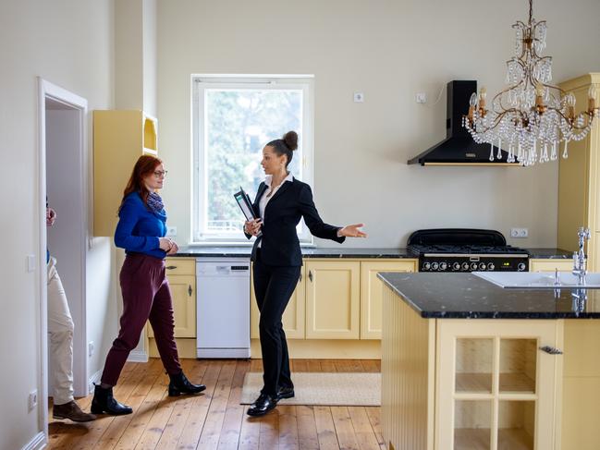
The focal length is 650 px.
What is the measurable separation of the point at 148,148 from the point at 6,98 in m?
2.13

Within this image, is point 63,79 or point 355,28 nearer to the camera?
point 63,79

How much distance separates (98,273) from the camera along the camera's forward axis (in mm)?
4413

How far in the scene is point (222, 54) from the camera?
5398 millimetres

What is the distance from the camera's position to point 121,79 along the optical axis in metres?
4.90

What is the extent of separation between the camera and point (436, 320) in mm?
2416

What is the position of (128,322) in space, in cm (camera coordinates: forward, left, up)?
(378, 100, -57)

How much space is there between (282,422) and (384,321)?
92 cm

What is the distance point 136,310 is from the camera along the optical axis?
12.4 ft

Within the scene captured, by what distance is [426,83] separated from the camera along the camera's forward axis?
5427 millimetres

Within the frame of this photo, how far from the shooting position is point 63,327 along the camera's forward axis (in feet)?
11.9

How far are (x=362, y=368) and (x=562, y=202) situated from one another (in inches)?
87.5

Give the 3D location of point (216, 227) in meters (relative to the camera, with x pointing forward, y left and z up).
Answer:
(5.59, 0.72, -0.02)

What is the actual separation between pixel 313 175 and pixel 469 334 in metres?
3.19

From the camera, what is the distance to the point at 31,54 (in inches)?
127

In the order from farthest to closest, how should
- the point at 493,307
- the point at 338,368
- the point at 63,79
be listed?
the point at 338,368
the point at 63,79
the point at 493,307

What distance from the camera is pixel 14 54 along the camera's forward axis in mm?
3011

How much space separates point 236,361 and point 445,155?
229 cm

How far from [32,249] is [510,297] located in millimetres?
2273

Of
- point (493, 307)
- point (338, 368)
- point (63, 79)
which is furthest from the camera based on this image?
point (338, 368)

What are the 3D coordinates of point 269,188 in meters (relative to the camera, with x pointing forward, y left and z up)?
(3.98, 0.19, 0.22)

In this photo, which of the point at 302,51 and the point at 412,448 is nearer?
the point at 412,448
